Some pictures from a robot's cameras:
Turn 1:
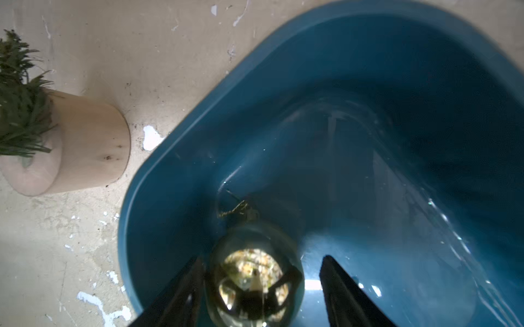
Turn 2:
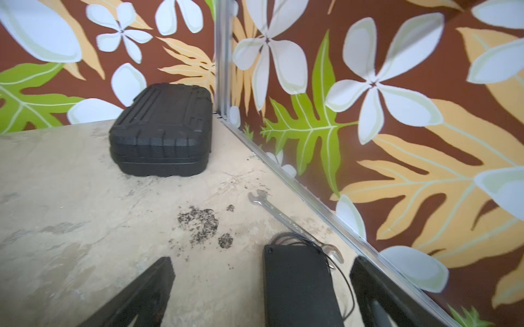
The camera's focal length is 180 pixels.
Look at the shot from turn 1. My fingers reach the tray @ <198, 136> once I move 0.030m left, 0.060m up and 0.019m forward.
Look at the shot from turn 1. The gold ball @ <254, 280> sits 0.011m from the gripper's fingertips.
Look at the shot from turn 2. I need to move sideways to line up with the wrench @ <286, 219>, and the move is 0.034m right.
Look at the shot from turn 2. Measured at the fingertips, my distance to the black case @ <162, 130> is 0.247m.
